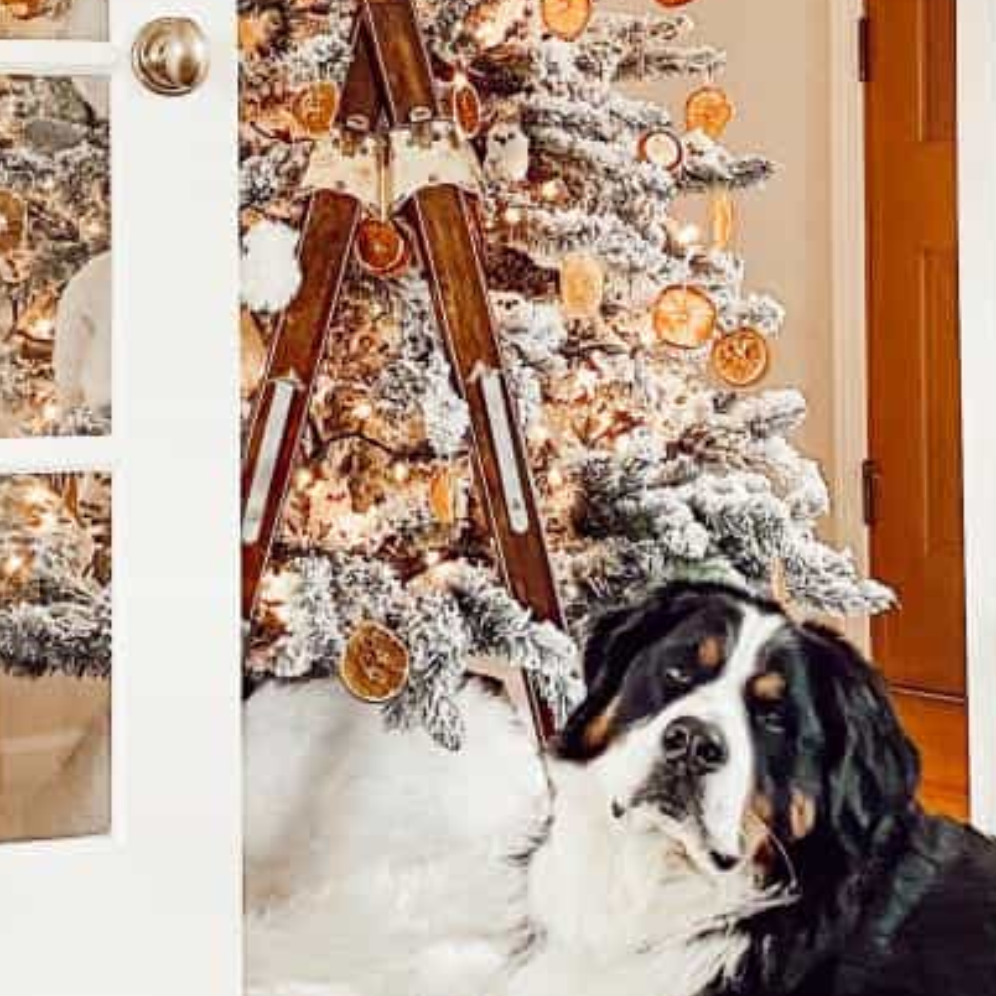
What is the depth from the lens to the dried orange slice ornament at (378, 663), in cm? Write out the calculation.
Edge pixels: (372, 621), (372, 703)
Actual size across the line of sight ≈ 9.3 cm
Size in the image = 703 − 621 = 82 px
Focal length ≈ 2910 px
Distance from the camera = focal length × actual size / size in the image = 2910 × 9.3 / 82 = 330.0 cm
